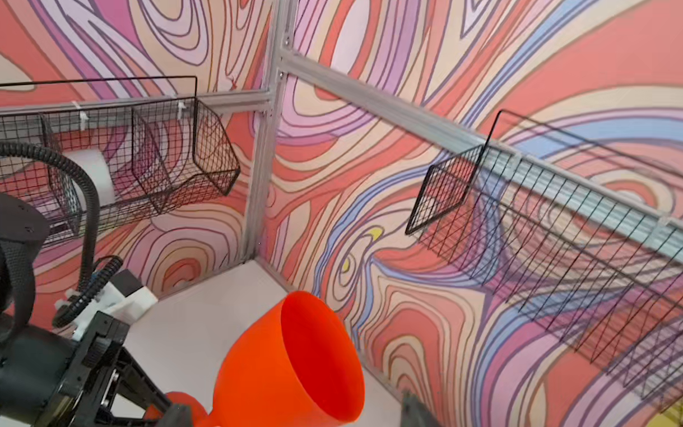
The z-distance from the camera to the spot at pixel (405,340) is 734 mm.
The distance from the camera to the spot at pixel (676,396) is 505 mm.
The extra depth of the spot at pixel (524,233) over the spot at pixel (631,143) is 91 mm.
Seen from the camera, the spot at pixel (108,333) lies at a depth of 264 mm.
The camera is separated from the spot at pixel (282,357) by 218 mm.
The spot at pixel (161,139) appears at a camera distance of 617 mm.
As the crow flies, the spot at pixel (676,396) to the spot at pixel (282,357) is 526 mm.
